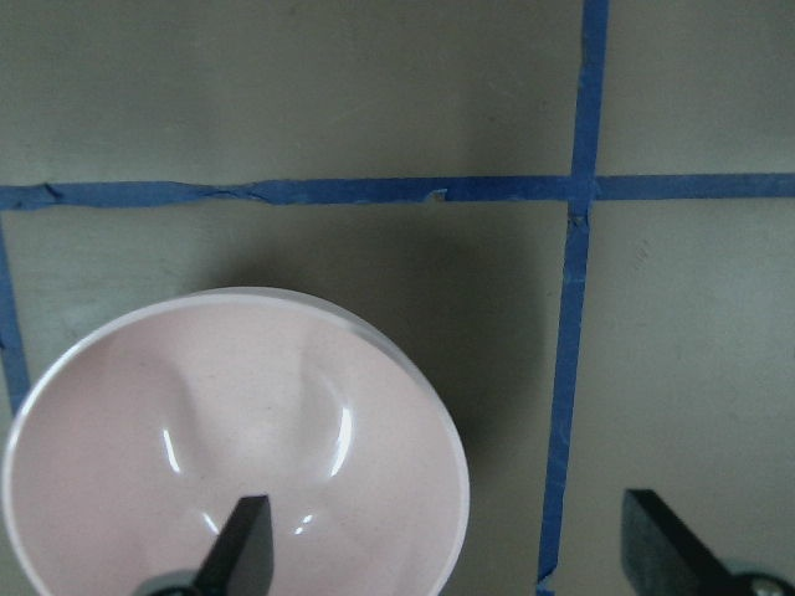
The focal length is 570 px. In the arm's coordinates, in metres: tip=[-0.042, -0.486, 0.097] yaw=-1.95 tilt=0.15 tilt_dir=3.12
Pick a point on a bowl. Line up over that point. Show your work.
Bowl: pixel (205, 400)
Going straight down, the gripper lands at: (416, 382)
Gap right in the image ≈ -0.092 m
Gap up in the image ≈ -0.005 m
Image right, in the arm's axes = (cos(yaw), sin(yaw)) = (cos(-1.95), sin(-1.95)) = (-0.370, -0.929)
Image up, in the arm's axes = (-sin(yaw), cos(yaw)) = (0.929, -0.370)
Move = gap right · image right + gap up · image up = -0.092 · (-0.370, -0.929) + (-0.005) · (0.929, -0.370) = (0.029, 0.087) m
New position = tip + move = (-0.042, -0.486) + (0.029, 0.087) = (-0.013, -0.399) m
Length of the move = √(0.029² + 0.087²) = 0.092 m
Lined up before the move (within 0.02 m)? 0.092 ≥ 0.02, so no
